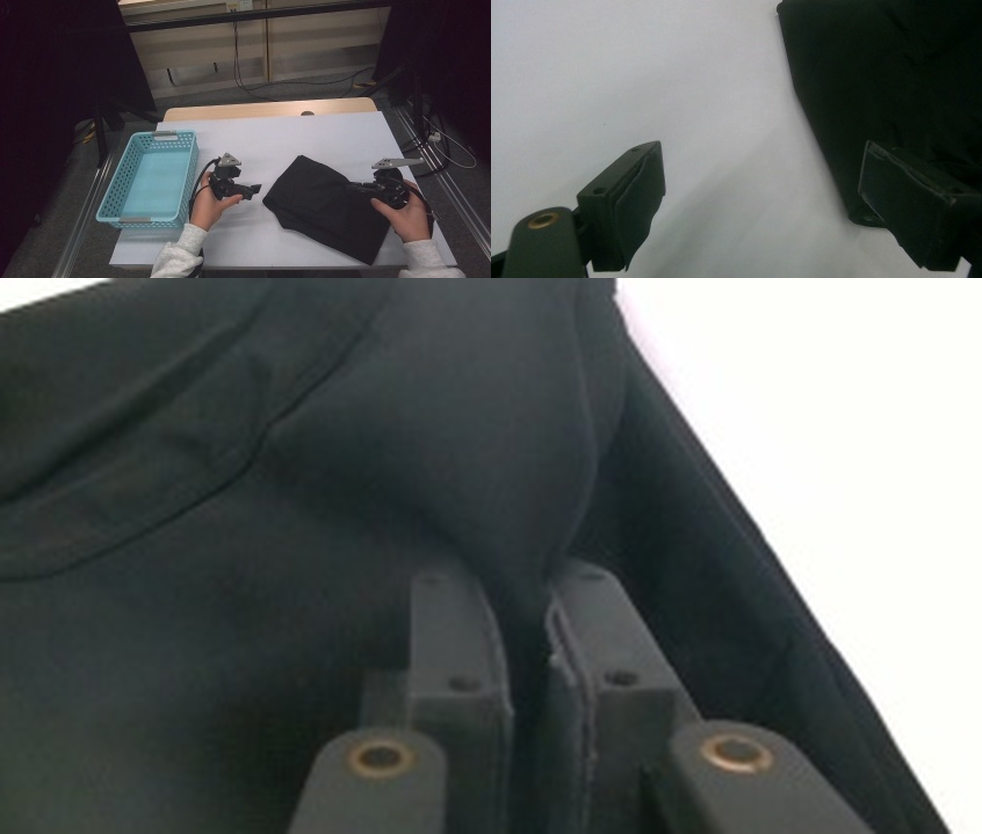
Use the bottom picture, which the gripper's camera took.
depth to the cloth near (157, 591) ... 16.6 centimetres
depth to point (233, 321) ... 19.6 centimetres
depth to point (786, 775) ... 6.9 centimetres
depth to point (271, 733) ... 13.9 centimetres
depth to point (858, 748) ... 12.2 centimetres
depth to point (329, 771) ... 6.9 centimetres
